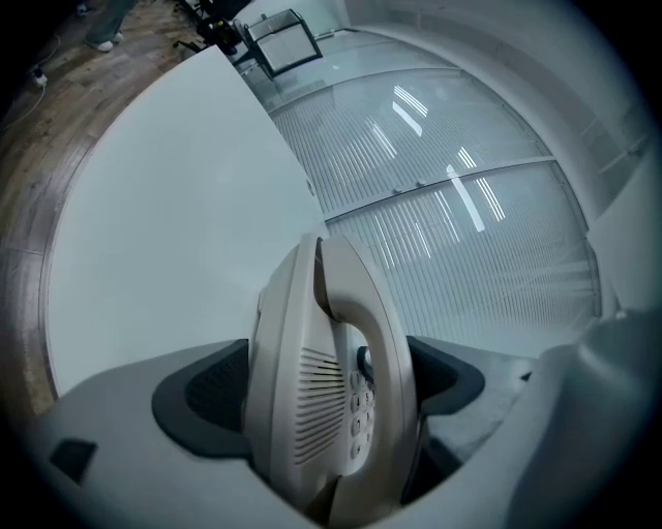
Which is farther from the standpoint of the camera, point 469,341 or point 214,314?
point 469,341

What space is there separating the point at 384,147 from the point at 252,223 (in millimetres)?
773

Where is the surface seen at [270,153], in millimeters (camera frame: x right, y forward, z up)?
(-126, 271, 229)

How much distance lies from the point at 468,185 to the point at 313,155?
29.79 inches

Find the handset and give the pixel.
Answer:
(356, 311)

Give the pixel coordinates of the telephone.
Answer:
(310, 402)

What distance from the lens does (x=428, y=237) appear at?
0.556 metres

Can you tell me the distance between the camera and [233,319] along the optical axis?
0.340 feet

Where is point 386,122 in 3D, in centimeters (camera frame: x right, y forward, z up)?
(29.2, 64.2, 76.1)

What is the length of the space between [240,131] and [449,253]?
2.340 feet

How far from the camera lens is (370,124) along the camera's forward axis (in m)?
0.662

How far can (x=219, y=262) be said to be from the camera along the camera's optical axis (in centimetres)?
10.7

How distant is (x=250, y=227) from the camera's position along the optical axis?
0.161m

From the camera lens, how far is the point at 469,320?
475mm

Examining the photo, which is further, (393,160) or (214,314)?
(393,160)

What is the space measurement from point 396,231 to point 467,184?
415 mm

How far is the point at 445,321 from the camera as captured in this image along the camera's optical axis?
0.501m

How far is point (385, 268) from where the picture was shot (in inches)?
23.13

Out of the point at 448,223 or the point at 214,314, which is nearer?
the point at 214,314
